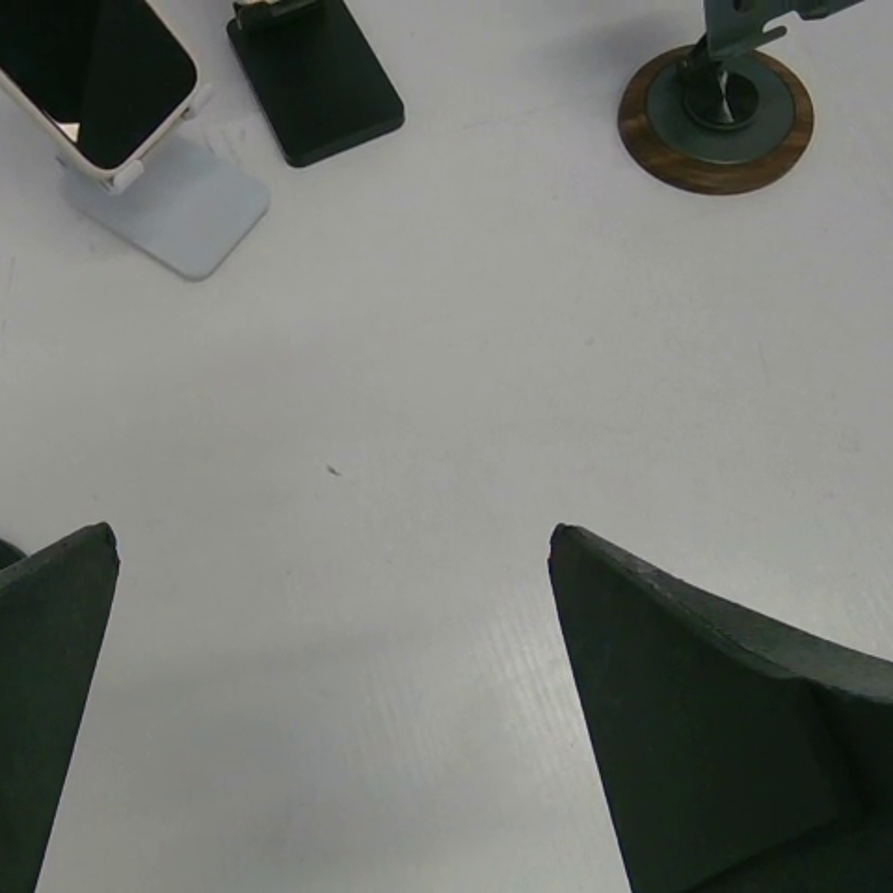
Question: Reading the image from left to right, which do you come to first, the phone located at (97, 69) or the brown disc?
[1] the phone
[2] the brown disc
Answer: 1

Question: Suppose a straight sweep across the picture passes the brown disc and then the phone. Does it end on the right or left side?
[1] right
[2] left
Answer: 2

